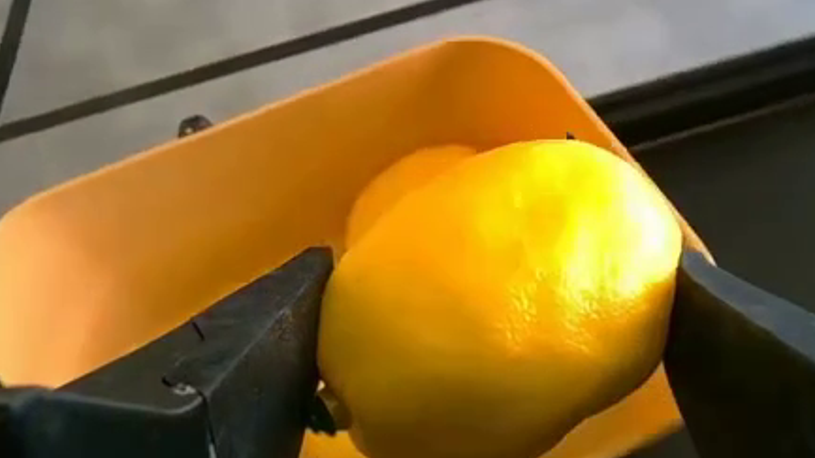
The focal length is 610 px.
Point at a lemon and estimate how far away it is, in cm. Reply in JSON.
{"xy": [501, 302], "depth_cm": 8.6}
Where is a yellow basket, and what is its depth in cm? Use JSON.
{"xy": [134, 257], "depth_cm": 23.2}
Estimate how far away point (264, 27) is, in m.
1.728
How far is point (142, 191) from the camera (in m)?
0.216
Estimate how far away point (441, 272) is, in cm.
8.9
